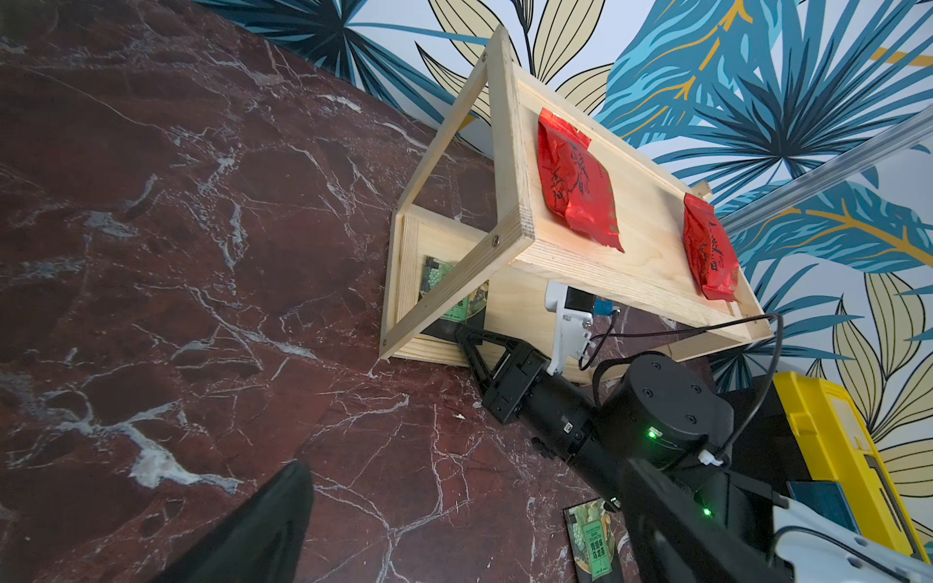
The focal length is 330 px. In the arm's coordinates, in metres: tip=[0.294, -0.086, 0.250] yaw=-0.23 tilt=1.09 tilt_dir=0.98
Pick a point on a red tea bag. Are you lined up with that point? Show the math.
Red tea bag: pixel (575, 179)
Spot straight below the gripper: (306, 483)
Error right in the image ≈ 0.084 m
Error up in the image ≈ 0.159 m
Image right, in the arm's axes = (cos(yaw), sin(yaw)) = (cos(-0.23), sin(-0.23)) = (0.974, -0.228)
Image up, in the arm's axes = (-sin(yaw), cos(yaw)) = (0.228, 0.974)
Move = error right * image right + error up * image up = 0.084 * (0.974, -0.228) + 0.159 * (0.228, 0.974) = (0.118, 0.136) m
Goal = tip + move = (0.294, -0.086) + (0.118, 0.136) = (0.412, 0.050) m
Distance to move = sqrt(0.118^2 + 0.136^2) = 0.180 m
Lined up (within 0.02 m)? 0.180 >= 0.02, so no
